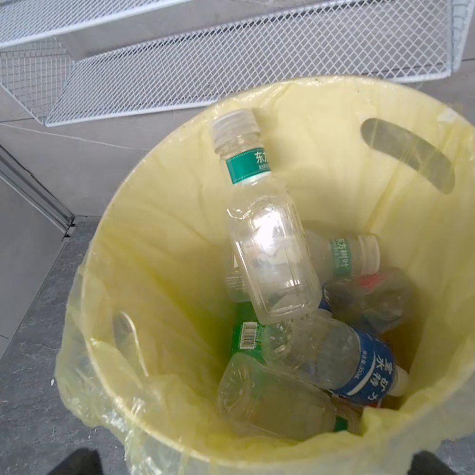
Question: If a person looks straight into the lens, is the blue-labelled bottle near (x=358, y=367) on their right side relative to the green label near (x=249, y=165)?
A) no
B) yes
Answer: A) no

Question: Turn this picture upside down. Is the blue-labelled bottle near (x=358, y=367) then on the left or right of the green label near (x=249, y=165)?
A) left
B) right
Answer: A) left

